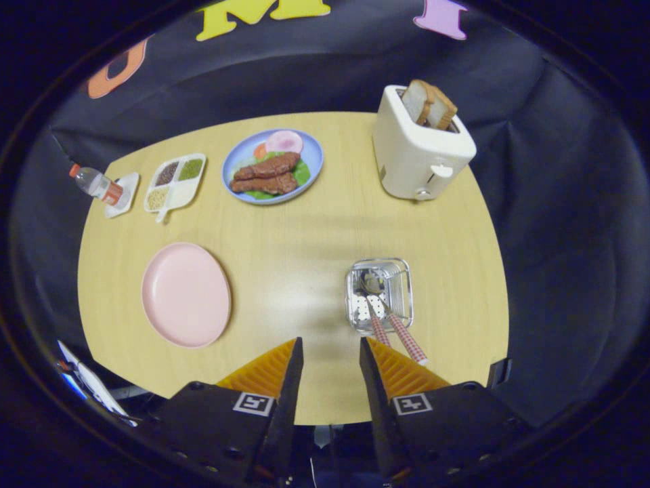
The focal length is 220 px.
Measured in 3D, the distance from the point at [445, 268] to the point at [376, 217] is sixteen centimetres.
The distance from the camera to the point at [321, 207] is thirty-nine centimetres.
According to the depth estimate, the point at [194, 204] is thirty-nine centimetres from the camera.
